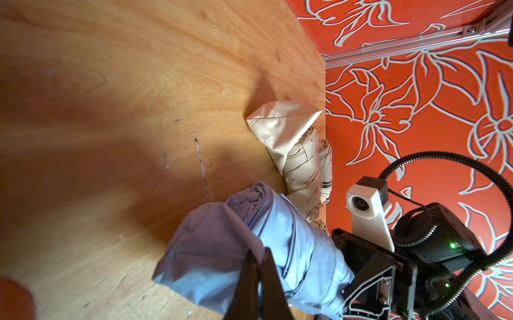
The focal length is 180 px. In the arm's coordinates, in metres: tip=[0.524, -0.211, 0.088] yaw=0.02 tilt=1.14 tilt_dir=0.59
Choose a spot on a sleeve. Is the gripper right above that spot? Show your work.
Sleeve: pixel (205, 249)
Going straight down, the gripper lands at: (178, 233)
Error right in the picture ≈ -0.015 m (measured in the arm's xy plane; from this camera angle, the point appears right of the landing spot)
Error up in the picture ≈ 0.004 m
Picture right, in the arm's axes = (cos(yaw), sin(yaw)) = (cos(0.02), sin(0.02)) = (1.000, 0.020)
Picture up, in the arm's axes = (-sin(yaw), cos(yaw)) = (-0.020, 1.000)
Move = error right × picture right + error up × picture up = -0.015 × (1.000, 0.020) + 0.004 × (-0.020, 1.000) = (-0.015, 0.004) m
Goal = tip + move = (0.524, -0.211) + (-0.015, 0.004) = (0.509, -0.207) m
Distance to move = √((-0.015)² + 0.004²) = 0.016 m
Lined up (within 0.02 m)? 0.016 < 0.02, so yes
